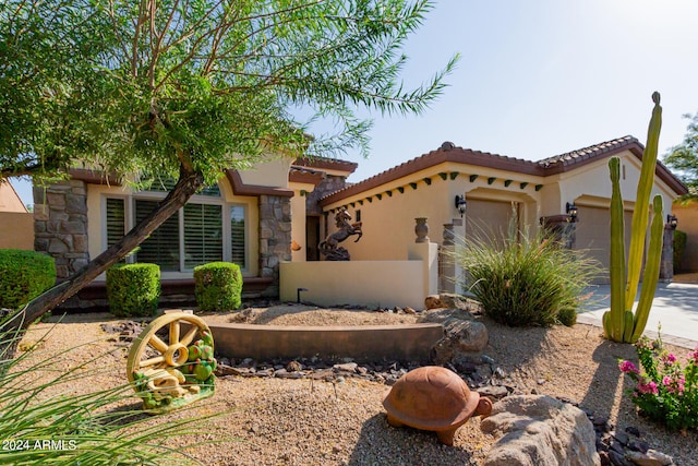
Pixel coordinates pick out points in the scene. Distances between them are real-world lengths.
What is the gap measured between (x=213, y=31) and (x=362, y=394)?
2664 millimetres

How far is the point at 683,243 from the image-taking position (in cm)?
1417

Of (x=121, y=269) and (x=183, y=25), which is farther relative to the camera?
(x=121, y=269)

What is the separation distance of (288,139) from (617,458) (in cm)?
307

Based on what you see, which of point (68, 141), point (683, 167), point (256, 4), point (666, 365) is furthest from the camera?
point (683, 167)

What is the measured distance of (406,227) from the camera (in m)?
8.68

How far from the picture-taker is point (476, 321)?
425 centimetres

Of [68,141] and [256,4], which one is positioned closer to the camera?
[256,4]

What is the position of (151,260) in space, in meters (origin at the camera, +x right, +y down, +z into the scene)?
(-3.78, 0.52, 6.43)

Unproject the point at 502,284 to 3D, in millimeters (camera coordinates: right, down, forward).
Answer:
(1984, 664, 4359)

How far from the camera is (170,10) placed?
6.04 feet

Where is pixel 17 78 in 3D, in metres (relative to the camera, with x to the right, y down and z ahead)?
(-1.57, -0.74, 1.60)

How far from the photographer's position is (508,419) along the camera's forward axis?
221 cm

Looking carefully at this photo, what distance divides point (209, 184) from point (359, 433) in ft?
6.55

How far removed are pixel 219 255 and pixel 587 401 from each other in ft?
20.8

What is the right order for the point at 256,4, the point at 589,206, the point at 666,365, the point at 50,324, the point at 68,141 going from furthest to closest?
1. the point at 589,206
2. the point at 50,324
3. the point at 666,365
4. the point at 68,141
5. the point at 256,4

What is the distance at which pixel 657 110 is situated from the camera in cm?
405

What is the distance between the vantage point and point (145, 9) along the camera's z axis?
159 cm

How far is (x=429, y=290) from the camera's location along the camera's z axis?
6.17 metres

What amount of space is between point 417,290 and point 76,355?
15.9 ft

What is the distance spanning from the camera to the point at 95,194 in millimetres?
5949

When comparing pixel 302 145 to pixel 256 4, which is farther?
pixel 302 145

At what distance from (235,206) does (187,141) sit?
5629 millimetres
